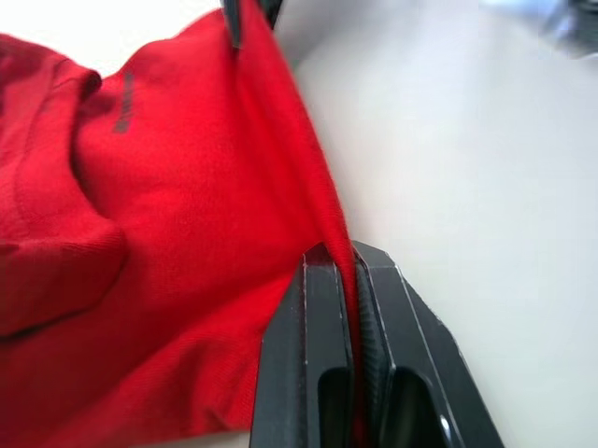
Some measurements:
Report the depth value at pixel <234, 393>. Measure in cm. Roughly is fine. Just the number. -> 8
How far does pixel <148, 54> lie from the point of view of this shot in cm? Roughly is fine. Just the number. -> 18
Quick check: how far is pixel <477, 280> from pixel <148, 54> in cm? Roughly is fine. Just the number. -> 17
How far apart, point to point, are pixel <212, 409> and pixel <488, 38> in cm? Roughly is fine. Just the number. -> 17
